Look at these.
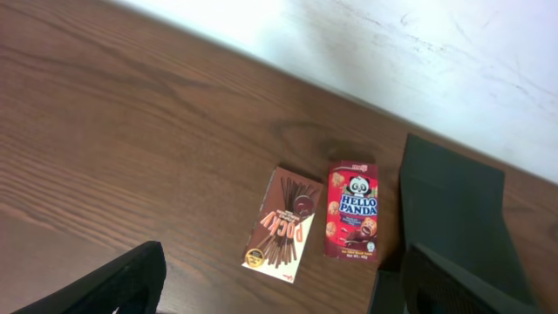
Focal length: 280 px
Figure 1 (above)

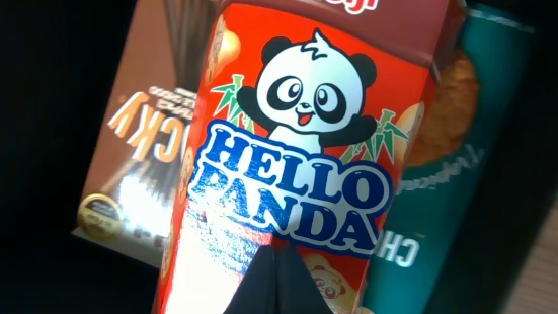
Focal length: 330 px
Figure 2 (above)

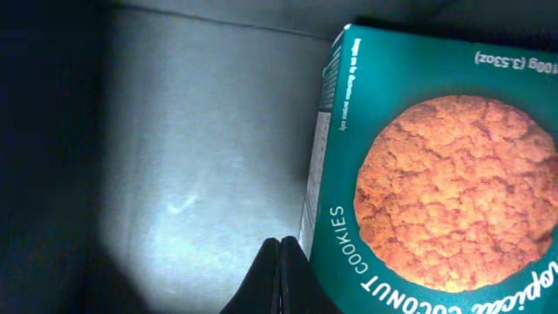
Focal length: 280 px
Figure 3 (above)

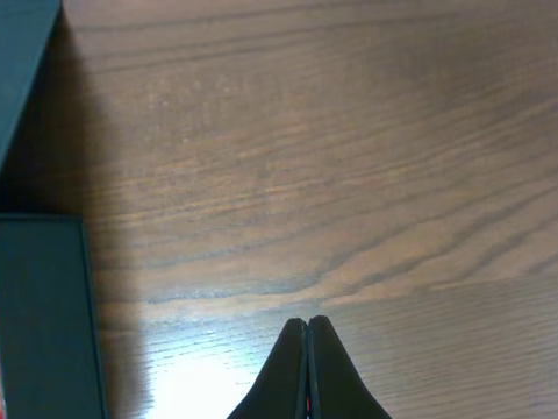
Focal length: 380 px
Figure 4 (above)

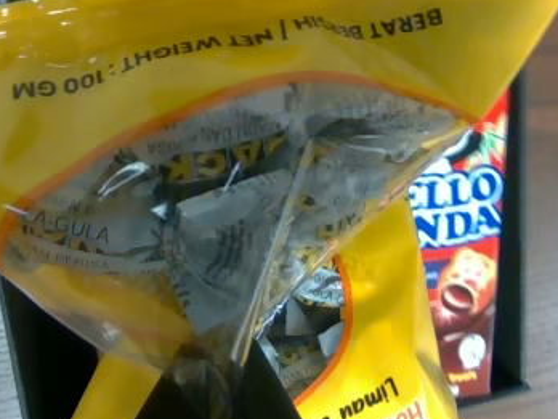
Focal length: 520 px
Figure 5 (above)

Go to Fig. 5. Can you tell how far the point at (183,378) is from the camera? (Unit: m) 0.076 m
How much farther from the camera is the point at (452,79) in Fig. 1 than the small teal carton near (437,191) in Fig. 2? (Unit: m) 0.278 m
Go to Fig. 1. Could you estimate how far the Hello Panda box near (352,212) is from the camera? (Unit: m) 0.412 m
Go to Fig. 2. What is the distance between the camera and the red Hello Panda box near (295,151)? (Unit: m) 0.103 m
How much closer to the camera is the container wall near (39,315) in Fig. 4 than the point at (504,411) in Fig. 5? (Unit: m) 0.114 m
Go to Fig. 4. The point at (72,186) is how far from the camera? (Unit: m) 0.291 m
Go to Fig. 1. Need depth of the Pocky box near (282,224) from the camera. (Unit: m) 0.406 m
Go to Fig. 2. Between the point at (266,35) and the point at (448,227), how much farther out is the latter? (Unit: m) 0.033 m
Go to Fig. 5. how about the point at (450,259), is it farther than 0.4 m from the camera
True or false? false
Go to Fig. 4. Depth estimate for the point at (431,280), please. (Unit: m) 0.255 m
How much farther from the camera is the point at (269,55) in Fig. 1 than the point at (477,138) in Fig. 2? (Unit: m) 0.361 m
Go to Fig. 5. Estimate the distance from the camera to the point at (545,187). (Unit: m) 0.322 m
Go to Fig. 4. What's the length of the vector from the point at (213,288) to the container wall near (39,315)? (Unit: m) 0.105 m
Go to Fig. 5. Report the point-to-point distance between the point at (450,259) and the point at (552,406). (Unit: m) 0.224 m
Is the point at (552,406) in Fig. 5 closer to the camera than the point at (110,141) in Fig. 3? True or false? false
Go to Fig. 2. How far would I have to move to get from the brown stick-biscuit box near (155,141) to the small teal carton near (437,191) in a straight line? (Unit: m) 0.127 m
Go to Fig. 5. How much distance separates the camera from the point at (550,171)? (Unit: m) 0.321 m
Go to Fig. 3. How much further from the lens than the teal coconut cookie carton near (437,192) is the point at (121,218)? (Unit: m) 0.048 m
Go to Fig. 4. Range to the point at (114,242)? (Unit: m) 0.286 m
